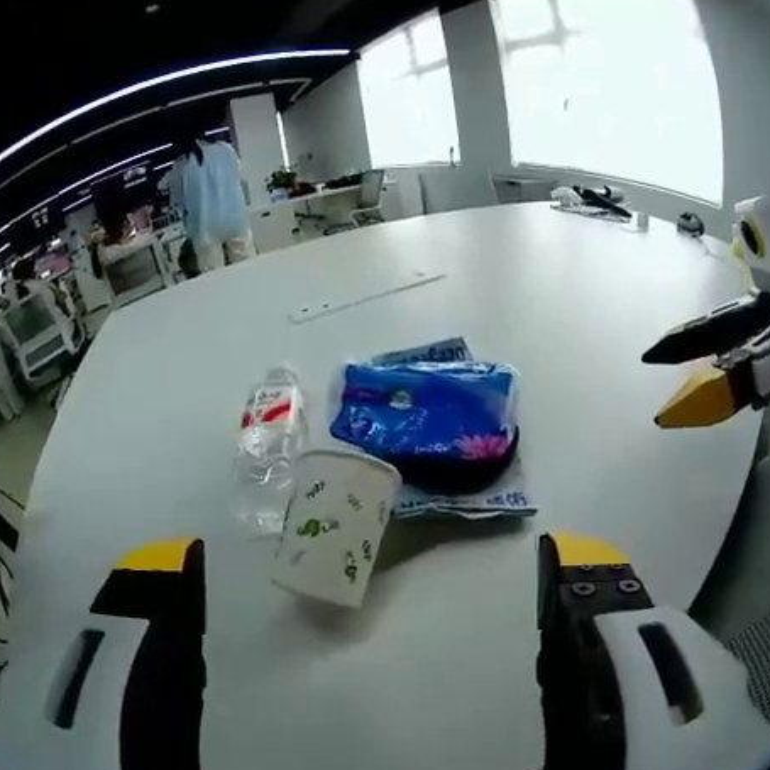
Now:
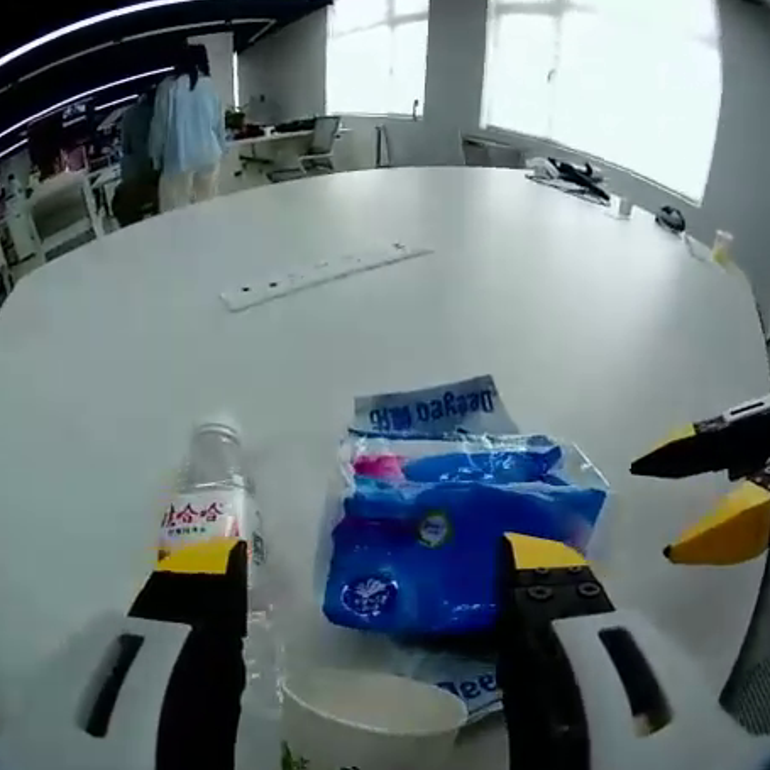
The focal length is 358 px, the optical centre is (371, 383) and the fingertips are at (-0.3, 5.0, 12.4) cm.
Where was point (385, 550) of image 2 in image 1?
[370, 409]
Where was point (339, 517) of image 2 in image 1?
[343, 385]
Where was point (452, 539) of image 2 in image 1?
[413, 405]
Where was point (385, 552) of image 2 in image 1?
[370, 409]
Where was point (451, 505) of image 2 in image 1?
[411, 385]
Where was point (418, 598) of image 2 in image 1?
[388, 433]
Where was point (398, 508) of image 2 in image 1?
[376, 384]
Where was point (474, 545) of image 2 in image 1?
[428, 410]
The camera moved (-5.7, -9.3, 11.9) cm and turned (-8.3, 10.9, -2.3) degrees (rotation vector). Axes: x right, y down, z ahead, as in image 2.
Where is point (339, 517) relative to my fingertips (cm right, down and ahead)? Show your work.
In image 1: (343, 385)
Lens distortion: small
With the camera's turn undone = (343, 385) rotated by (8.3, -10.9, 2.3) degrees = (273, 329)
Disparity in y = 329 - 517 = -188 px
Pixels from centre = 329 - 383 = -54 px
Depth = (focal length * move down - pixels from centre * move ahead) / disparity = (358 * (-9.3) - (-54) * 11.9) / (-188) = (-3329.4 - (-642.6)) / (-188) = -2686.8 / (-188) = 14.3 cm
Right of the camera ~ -1.4 cm
Down from the camera ~ 5.6 cm
Offset = (right, down, depth) - fingertips = (-1.4, 5.6, 14.3) - (-0.3, 5.0, 12.4) = (-1.1, 0.6, 1.9) cm
Between the fingers? no
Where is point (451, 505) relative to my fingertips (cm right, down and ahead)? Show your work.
In image 1: (411, 385)
Lens distortion: small
With the camera's turn undone = (411, 385) rotated by (8.3, -10.9, 2.3) degrees = (344, 333)
Disparity in y = 333 - 505 = -172 px
Pixels from centre = 333 - 383 = -50 px
Depth = (focal length * move down - pixels from centre * move ahead) / disparity = (358 * (-9.3) - (-50) * 11.9) / (-172) = (-3329.4 - (-595)) / (-172) = -2734.4 / (-172) = 15.9 cm
Right of the camera ~ 3.7 cm
Down from the camera ~ 5.7 cm
Offset = (right, down, depth) - fingertips = (3.7, 5.7, 15.9) - (-0.3, 5.0, 12.4) = (4.0, 0.7, 3.5) cm
Between the fingers? no
